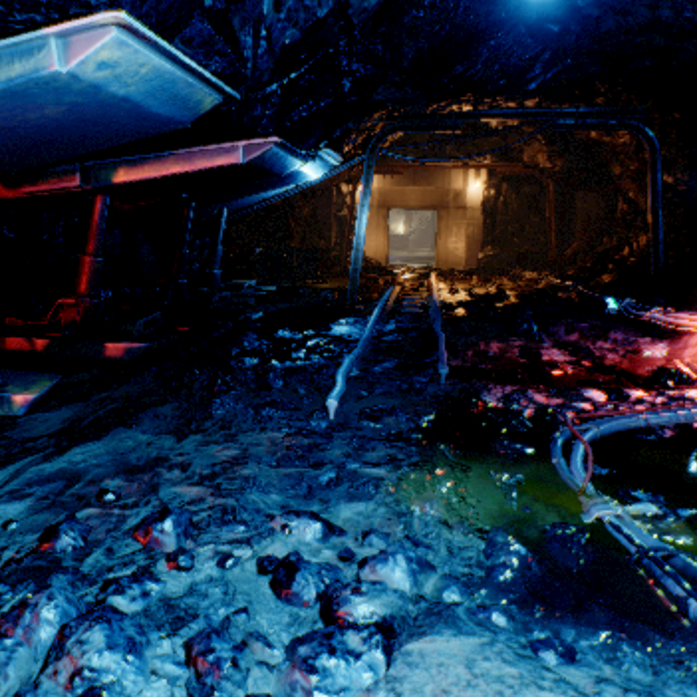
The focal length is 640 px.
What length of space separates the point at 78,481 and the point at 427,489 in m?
1.88

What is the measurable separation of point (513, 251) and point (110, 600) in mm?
22498

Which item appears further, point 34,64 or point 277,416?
point 277,416

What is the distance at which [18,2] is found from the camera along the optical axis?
2466 mm

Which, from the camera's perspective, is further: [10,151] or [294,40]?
[294,40]

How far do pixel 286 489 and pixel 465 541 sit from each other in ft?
3.00

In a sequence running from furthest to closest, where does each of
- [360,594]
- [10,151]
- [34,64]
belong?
[10,151], [34,64], [360,594]

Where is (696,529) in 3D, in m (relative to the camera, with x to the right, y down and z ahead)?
(1.67, 0.86, 3.53)

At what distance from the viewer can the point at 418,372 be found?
6618mm

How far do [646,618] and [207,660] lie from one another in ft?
5.60

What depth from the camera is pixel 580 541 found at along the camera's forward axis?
3.23 meters

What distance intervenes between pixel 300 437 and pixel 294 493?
80 centimetres

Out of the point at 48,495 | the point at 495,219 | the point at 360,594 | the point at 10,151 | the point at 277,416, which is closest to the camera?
the point at 360,594

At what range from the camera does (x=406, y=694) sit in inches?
79.8

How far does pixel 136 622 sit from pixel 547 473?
2.76 metres

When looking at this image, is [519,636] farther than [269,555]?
No

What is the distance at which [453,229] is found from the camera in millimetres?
24285

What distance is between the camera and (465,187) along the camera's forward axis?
933 inches

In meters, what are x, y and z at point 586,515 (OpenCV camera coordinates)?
(1.18, 0.83, 3.60)

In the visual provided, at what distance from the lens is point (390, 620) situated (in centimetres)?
233

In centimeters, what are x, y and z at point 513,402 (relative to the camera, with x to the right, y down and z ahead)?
(133, 41, 565)

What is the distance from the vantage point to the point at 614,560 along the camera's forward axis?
10.4ft

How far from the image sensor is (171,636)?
85.9 inches
